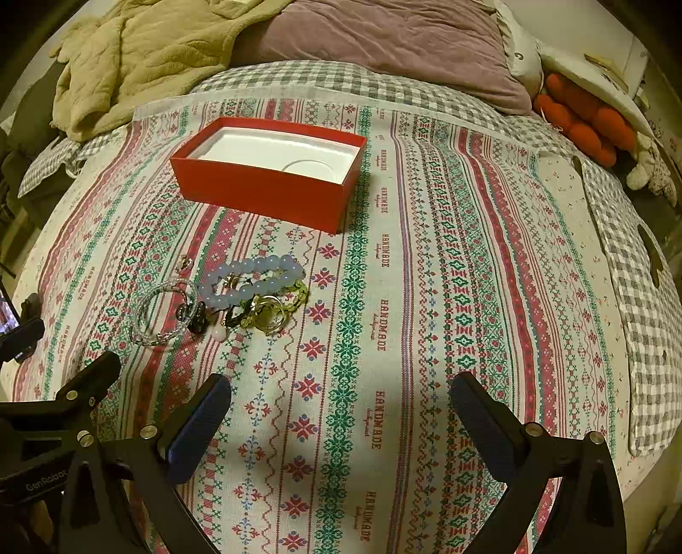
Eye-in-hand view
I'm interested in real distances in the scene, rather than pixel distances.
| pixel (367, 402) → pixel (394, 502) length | 7.5cm |
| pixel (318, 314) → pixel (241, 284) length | 6.6cm |
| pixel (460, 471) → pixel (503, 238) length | 24.2cm |
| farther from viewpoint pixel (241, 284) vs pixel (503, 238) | pixel (503, 238) |
